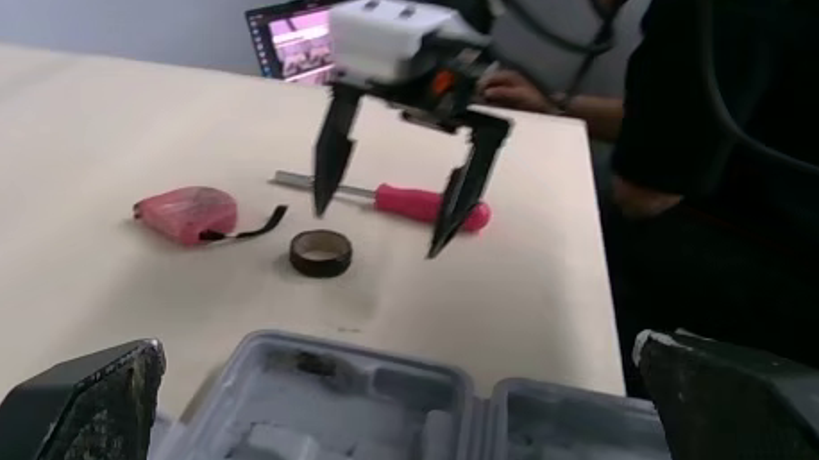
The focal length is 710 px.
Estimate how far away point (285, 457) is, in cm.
30.0
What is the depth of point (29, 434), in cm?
6.7
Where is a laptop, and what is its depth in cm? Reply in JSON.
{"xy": [287, 31], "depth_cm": 107.4}
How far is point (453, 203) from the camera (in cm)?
39.4
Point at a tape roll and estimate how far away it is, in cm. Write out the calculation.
Location: (319, 253)
Edge pixels: (290, 255), (351, 255)
Span in pixels = 351 - 290 = 61 px
Physical span ≈ 3.9 cm
Depth = focal length × physical span / span in pixels = 710 × 3.9 / 61 = 45.4 cm
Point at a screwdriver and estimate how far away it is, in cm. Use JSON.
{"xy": [417, 204], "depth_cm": 52.1}
